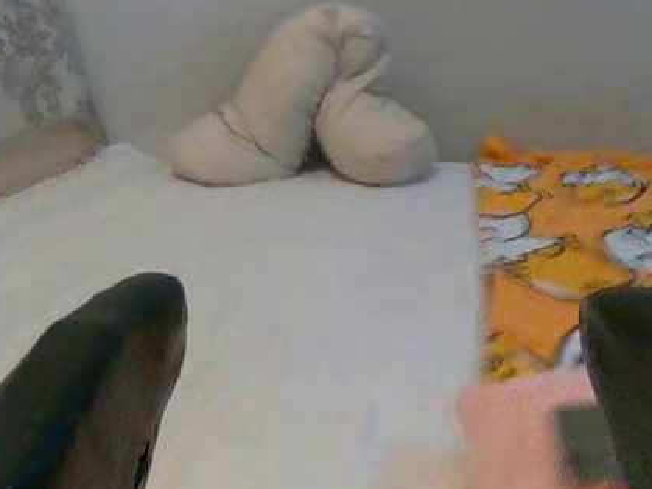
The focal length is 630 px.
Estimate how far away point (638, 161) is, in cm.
108.3
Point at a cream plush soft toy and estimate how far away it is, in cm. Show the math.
Location: (318, 72)
Edges: (304, 11), (304, 158)
Span in pixels = 158 − 11 = 147 px
Actual span ≈ 24.4 cm
Depth = focal length × actual span ÷ span in pixels = 630 × 24.4 ÷ 147 = 104.6 cm
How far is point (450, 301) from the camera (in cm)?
66.5
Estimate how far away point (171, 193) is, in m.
0.999
